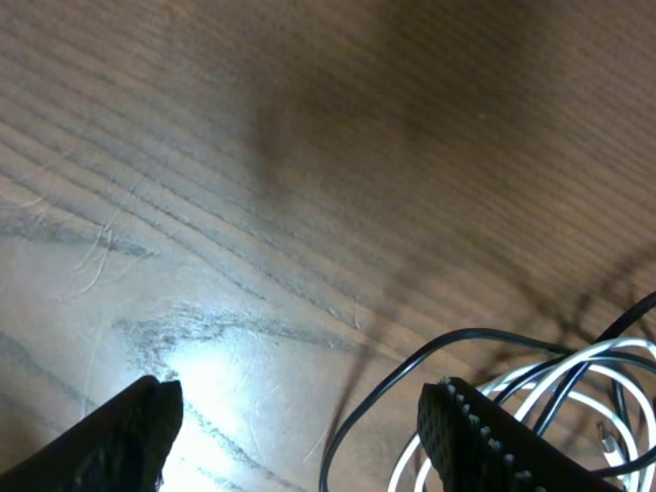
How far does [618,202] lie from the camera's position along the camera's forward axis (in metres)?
0.179

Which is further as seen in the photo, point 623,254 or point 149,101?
point 623,254

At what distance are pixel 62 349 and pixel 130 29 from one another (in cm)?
12.0

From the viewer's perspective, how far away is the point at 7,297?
15.7 centimetres

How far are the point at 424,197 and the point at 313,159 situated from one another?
44 mm

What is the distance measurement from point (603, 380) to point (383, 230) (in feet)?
0.400

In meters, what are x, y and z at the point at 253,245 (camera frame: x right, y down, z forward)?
(-0.028, 0.000, 0.165)

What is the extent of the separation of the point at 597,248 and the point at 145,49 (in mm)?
185

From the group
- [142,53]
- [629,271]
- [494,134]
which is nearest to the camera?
[142,53]

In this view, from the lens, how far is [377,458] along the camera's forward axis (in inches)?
7.65

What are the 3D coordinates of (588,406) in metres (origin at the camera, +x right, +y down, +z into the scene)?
(0.115, 0.071, 0.201)

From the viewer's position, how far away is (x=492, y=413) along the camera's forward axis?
0.078 metres

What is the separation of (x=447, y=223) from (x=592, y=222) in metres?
0.059

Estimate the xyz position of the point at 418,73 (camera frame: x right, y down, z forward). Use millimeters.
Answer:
(32, -61, 157)

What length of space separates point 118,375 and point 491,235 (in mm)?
156

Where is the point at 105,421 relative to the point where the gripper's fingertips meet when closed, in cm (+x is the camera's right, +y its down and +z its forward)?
(-3.0, -0.5, -2.5)

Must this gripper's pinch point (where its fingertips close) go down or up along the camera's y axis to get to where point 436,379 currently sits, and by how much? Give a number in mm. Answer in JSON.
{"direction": "down", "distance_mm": 22}

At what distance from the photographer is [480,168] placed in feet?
0.553

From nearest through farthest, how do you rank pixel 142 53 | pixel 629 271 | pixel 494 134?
pixel 142 53
pixel 494 134
pixel 629 271

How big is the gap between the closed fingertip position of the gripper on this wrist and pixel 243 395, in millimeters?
93

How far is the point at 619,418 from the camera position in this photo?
0.658ft

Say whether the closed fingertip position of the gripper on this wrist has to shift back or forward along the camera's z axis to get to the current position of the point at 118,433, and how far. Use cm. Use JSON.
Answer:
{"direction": "back", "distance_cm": 2.3}

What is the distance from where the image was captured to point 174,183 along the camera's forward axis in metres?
0.156

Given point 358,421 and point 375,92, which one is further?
point 358,421

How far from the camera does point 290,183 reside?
0.161m

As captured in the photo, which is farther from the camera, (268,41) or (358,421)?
(358,421)

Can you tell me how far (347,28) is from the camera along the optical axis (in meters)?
0.151
